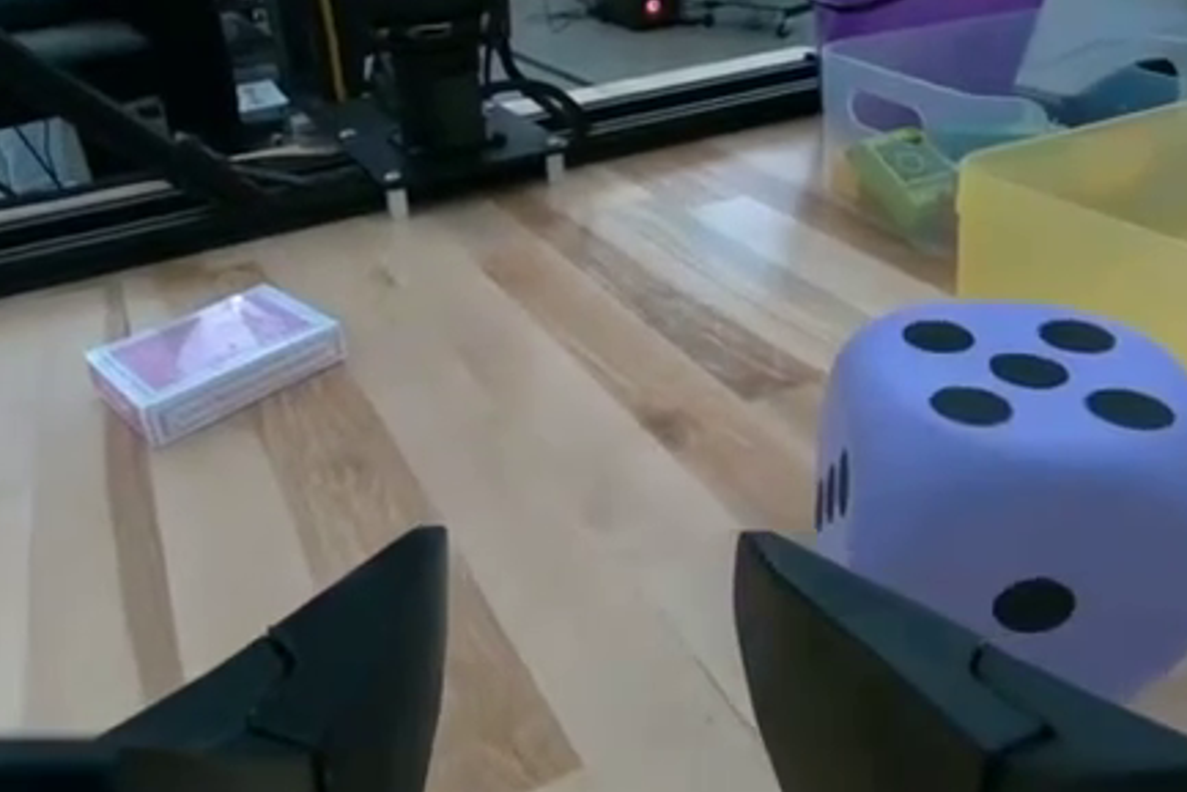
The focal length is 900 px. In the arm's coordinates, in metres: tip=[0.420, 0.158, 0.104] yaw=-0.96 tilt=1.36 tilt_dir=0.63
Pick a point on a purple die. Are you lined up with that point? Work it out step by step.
Purple die: at (1023, 494)
Going straight down, the gripper lands: below the image
Offset right in the image ≈ 0.092 m
Offset up in the image ≈ 0.066 m
Image right, in the arm's axes = (cos(yaw), sin(yaw)) = (cos(-0.96), sin(-0.96)) = (0.574, -0.819)
Image up, in the arm's axes = (-sin(yaw), cos(yaw)) = (0.819, 0.574)
Move = offset right × image right + offset up × image up = 0.092 × (0.574, -0.819) + 0.066 × (0.819, 0.574) = (0.107, -0.037) m
New position = tip + move = (0.420, 0.158) + (0.107, -0.037) = (0.527, 0.121) m
Length of the move = √(0.107² + (-0.037)²) = 0.113 m
Lined up (within 0.02 m)? 0.113 ≥ 0.02, so no
